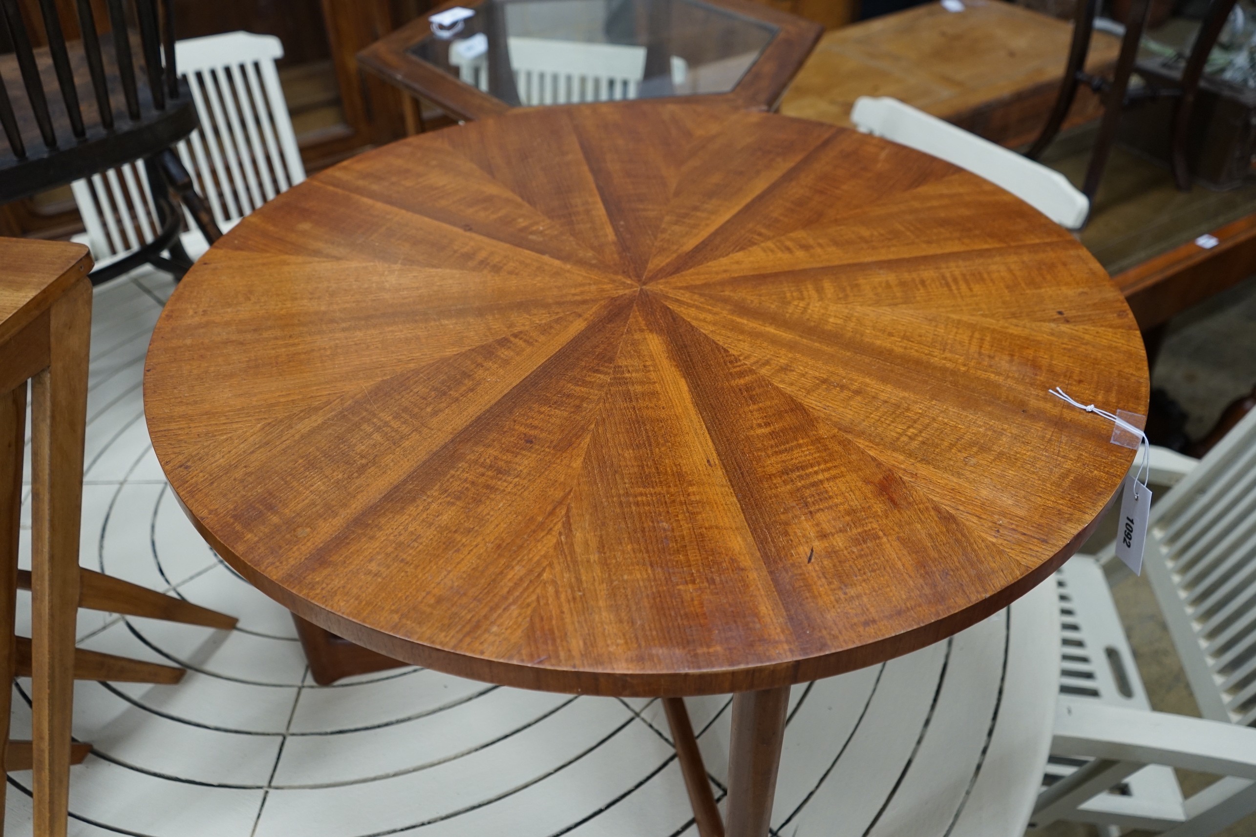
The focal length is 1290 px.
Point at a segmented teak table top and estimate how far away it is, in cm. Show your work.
Location: (642, 395)
Edge pixels: (144, 403), (1147, 388)
Apparent size = sqrt((1147 - 144)**2 + (403 - 388)**2) = 1003 px
Actual size ~ 88.0 cm
Distance = focal length * actual size / apparent size = 1290 * 88.0 / 1003 = 113.2 cm
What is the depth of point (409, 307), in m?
1.237
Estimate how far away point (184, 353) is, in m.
1.173
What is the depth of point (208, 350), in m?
1.177
